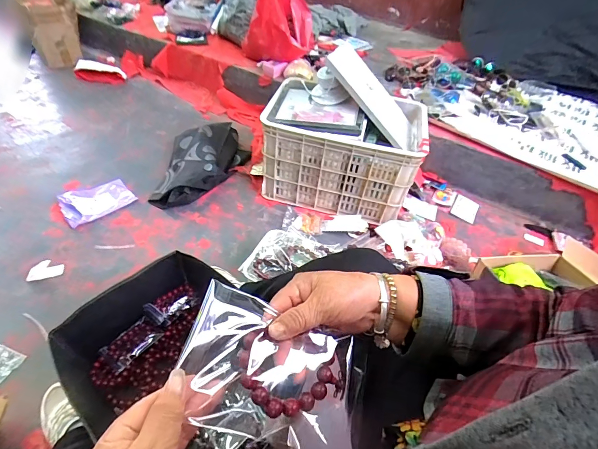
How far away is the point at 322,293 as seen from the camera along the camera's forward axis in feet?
0.995

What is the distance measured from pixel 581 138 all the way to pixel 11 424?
1.958 m

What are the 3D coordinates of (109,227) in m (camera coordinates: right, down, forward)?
(-0.593, 0.011, 1.041)

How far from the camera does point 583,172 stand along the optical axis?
116.0 centimetres

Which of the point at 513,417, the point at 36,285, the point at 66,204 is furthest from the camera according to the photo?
the point at 66,204

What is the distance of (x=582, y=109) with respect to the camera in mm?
1518

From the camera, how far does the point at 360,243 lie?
87.7 cm

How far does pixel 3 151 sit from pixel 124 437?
5.048ft

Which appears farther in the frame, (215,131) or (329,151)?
(215,131)

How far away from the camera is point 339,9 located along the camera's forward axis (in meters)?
2.273

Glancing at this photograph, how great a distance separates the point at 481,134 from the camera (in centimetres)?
128.8

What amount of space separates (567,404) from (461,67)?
1.793 meters

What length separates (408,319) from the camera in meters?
0.319

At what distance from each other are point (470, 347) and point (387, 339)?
77mm

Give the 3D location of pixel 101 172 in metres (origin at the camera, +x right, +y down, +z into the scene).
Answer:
(-0.724, -0.191, 1.224)

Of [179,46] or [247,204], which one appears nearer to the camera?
[247,204]

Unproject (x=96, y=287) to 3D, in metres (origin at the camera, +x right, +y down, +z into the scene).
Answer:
(-0.548, 0.170, 0.901)

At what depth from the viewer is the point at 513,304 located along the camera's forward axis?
0.324 metres

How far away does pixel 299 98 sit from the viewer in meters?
1.096

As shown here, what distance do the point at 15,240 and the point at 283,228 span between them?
0.799m

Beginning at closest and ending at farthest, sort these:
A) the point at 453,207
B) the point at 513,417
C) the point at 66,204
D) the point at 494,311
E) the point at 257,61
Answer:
the point at 513,417 < the point at 494,311 < the point at 66,204 < the point at 453,207 < the point at 257,61

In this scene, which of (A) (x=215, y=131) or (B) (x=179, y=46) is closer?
(A) (x=215, y=131)

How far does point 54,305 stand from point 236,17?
1.611 m
